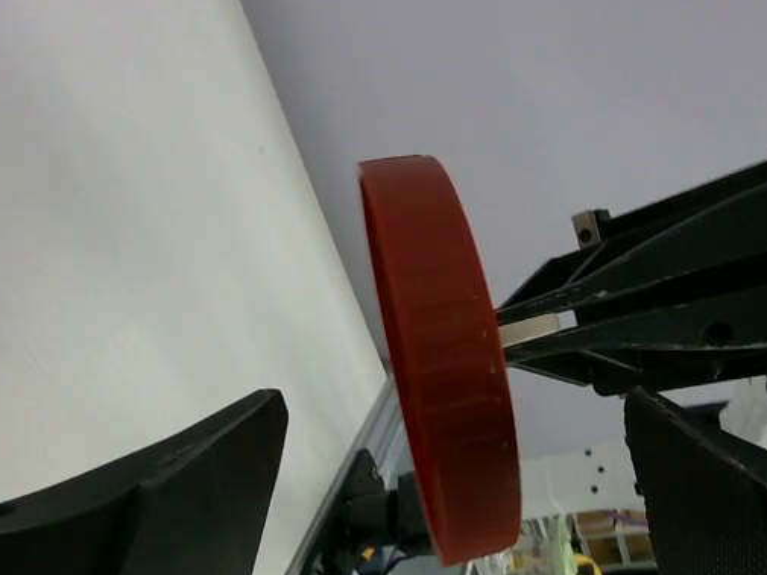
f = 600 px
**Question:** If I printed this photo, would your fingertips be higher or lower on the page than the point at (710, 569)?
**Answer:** higher

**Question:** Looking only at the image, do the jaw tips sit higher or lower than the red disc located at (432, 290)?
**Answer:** lower

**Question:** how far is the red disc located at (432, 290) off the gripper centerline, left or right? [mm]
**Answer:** left: 4mm

